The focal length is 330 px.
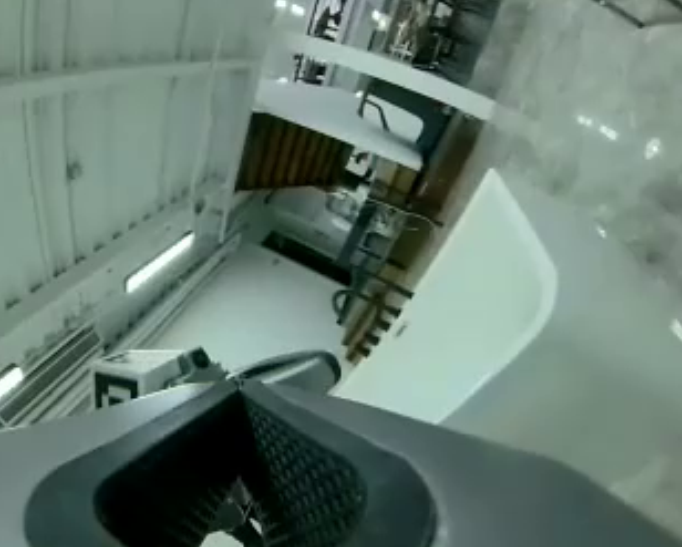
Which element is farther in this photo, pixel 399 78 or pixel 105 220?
pixel 399 78

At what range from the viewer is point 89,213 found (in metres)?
2.199

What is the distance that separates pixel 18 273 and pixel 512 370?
2.801 m

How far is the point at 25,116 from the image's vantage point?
1.231m

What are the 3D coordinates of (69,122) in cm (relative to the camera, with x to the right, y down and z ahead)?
(-174.7, -98.0, 157.8)

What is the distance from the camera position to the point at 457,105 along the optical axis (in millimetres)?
3307

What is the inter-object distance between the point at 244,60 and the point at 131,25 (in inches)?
71.65

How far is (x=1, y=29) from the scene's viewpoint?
0.821m

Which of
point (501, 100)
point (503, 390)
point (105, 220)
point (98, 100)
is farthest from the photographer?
point (501, 100)

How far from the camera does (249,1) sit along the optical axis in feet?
9.257

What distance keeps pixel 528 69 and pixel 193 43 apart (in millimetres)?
2961

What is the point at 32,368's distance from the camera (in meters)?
2.131

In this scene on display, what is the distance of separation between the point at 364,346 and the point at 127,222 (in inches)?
137.26

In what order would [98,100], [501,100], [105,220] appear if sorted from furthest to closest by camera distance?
[501,100] > [105,220] > [98,100]

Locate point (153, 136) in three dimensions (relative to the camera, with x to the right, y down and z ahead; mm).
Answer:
(-1658, -1246, 2544)

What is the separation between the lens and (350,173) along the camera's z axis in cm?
503.7

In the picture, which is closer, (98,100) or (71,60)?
(71,60)

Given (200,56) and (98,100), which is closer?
(98,100)

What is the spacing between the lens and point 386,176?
409.0 centimetres

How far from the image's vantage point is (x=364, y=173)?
4808 mm

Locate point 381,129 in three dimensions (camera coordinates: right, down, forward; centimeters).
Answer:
(58.6, -180.4, 415.0)

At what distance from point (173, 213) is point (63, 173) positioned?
1.623 m

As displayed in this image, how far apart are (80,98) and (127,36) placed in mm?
593
